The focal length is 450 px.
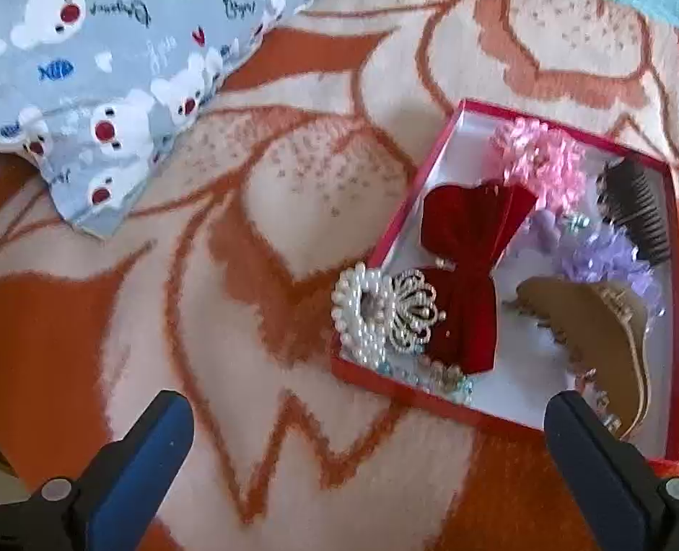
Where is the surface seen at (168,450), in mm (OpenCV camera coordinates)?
(-42, 42, 97)

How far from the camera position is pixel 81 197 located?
351 millimetres

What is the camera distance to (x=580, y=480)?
0.274 ft

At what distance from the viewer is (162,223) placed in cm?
35.1

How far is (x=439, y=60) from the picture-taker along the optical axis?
0.469 m

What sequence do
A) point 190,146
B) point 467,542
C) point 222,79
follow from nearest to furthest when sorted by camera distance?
point 467,542 < point 190,146 < point 222,79

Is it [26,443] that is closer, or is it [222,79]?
[26,443]

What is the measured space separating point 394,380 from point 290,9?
0.527m

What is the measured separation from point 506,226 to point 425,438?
0.450 ft

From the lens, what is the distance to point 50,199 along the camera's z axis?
1.237 ft

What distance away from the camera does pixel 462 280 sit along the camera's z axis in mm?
266

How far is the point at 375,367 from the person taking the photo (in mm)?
229

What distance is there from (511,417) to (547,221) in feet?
0.466

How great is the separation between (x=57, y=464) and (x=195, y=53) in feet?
1.249

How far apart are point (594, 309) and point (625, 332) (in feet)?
0.076

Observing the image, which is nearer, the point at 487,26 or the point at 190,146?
the point at 190,146

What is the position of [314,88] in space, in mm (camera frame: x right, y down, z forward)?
(-30, -205, 458)

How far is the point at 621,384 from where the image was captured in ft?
0.654

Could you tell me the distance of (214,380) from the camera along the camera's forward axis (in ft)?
0.857

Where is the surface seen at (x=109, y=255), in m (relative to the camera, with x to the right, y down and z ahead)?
(-0.190, -0.016, 0.332)

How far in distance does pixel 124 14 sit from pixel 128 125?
0.350 feet

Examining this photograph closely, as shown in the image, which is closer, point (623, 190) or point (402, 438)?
point (402, 438)

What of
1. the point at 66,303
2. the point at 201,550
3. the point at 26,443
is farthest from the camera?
the point at 66,303
